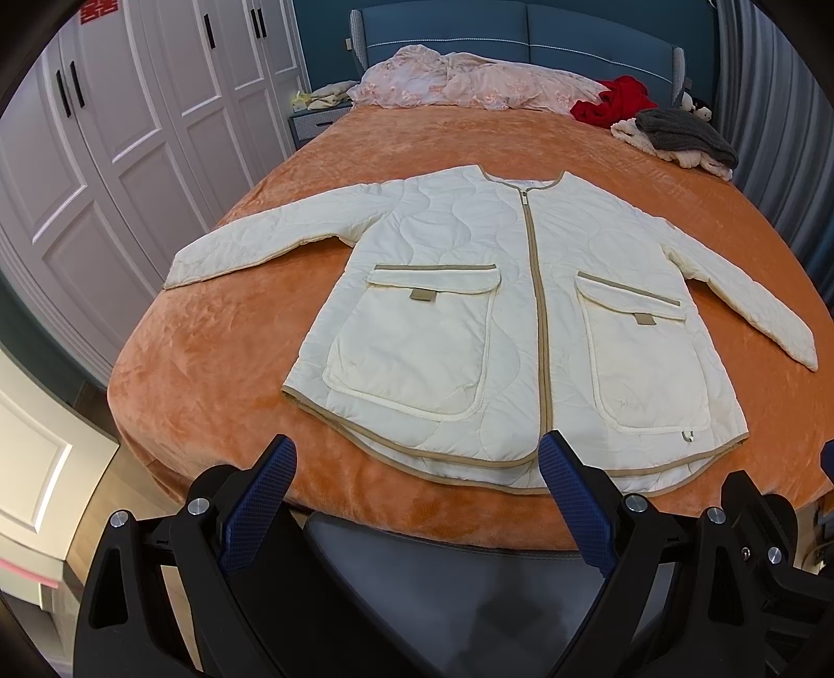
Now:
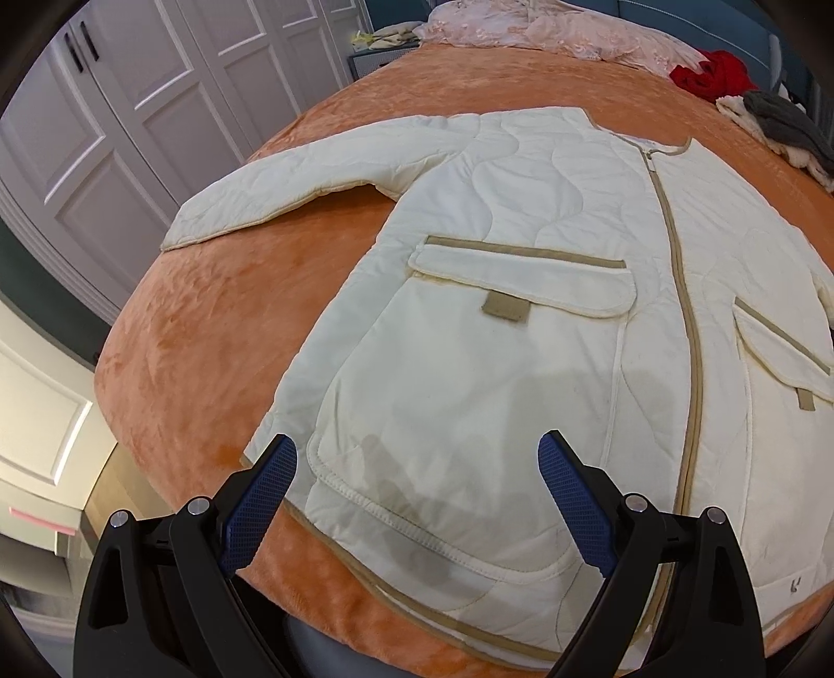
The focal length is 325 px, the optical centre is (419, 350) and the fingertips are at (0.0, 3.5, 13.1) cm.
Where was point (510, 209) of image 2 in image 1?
[424, 245]
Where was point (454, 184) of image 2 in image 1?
[389, 233]
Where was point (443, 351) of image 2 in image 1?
[391, 319]
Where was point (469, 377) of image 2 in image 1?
[406, 329]
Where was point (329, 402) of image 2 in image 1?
[334, 350]
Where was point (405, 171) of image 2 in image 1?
[357, 227]
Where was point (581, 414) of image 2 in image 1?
[467, 337]
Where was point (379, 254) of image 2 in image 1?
[349, 277]
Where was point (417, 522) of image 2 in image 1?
[389, 397]
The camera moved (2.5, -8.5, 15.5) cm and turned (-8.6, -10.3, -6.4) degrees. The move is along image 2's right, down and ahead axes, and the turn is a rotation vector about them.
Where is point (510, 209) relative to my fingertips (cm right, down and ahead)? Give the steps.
Match in image 1: (424, 245)
Lens distortion: too large to triangulate
Estimated depth: about 24.3 cm
Right of the camera: about 7.6 cm
Down from the camera: about -11.6 cm
From the fingertips = (right, down, depth) - fingertips = (7.6, -11.6, 24.3) - (0.0, 3.5, 13.1) = (7.6, -15.1, 11.2) cm
If I closed now, would that point be between the fingertips? no
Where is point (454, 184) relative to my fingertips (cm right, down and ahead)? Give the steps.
Match in image 1: (389, 233)
Lens distortion: too large to triangulate
Estimated depth: about 26.6 cm
Right of the camera: about 3.2 cm
Down from the camera: about -15.1 cm
From the fingertips = (right, down, depth) - fingertips = (3.2, -15.1, 26.6) - (0.0, 3.5, 13.1) = (3.2, -18.6, 13.5) cm
If I closed now, would that point be between the fingertips? no
